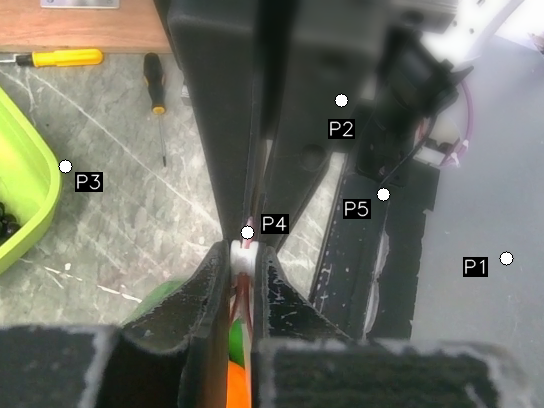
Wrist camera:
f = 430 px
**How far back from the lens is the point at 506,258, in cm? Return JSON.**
{"value_cm": 55.2}

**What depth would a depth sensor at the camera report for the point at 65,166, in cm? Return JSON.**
{"value_cm": 49.0}

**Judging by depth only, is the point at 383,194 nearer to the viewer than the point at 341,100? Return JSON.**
{"value": false}

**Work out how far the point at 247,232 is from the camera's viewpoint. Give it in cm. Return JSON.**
{"value_cm": 14.8}

